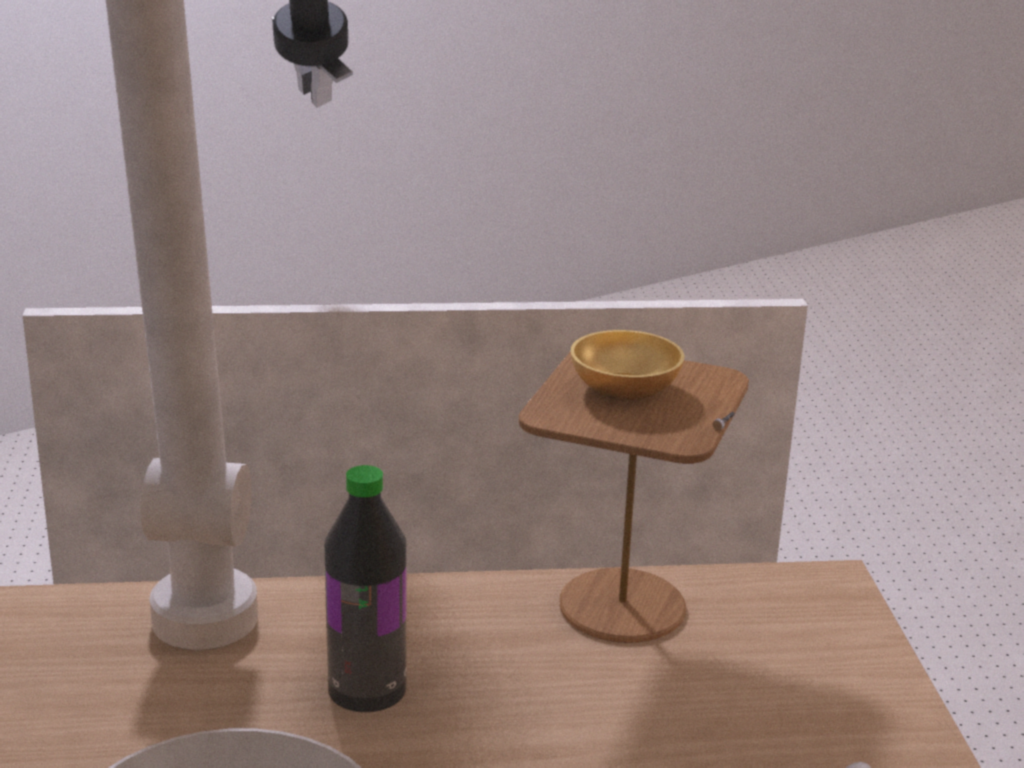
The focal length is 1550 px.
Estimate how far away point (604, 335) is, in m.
1.405
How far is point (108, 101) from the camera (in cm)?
340.9
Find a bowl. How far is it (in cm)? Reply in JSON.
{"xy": [626, 360], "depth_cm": 140.8}
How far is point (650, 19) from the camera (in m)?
4.165
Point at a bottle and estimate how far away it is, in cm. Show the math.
Location: (365, 599)
Endpoints: (325, 589), (405, 589)
Apparent span = 405 - 325 = 80 px
Actual span ≈ 6.5 cm
Depth = focal length · actual span / apparent span = 1550 · 6.5 / 80 = 125.9 cm
